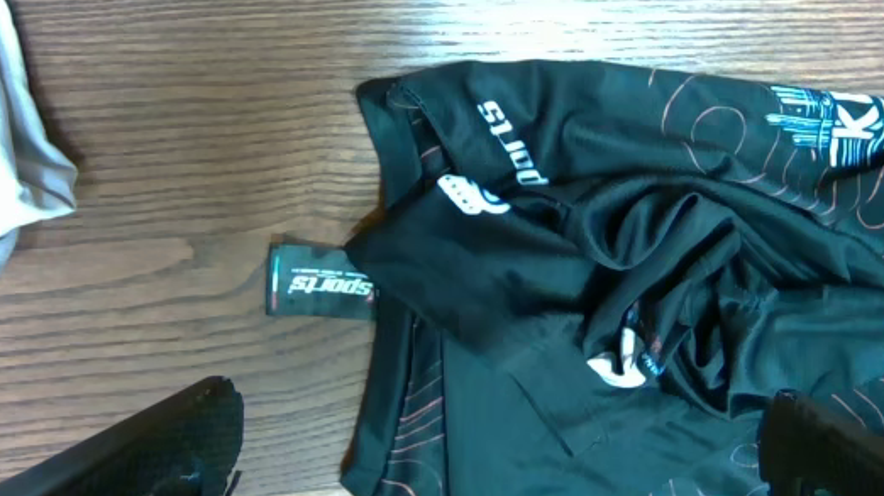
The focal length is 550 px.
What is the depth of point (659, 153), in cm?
22.6
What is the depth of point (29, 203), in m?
0.17
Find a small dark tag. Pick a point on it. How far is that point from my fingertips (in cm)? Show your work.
Where the fingertips would meet: at (498, 409), depth ≈ 9.5 cm
Small dark tag: at (317, 286), depth ≈ 22.4 cm
Forward = object depth - fingertip depth = 22.4 - 9.5 = 12.9 cm
Right of the fingertips ≈ -7.5 cm
Down from the fingertips ≈ -0.4 cm
Distance = √(forward² + right² + down²) = √(12.9² + (-7.5)² + (-0.4)²) = 14.9 cm
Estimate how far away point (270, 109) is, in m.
0.21
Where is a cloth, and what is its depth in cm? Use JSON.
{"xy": [669, 244], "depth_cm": 22.2}
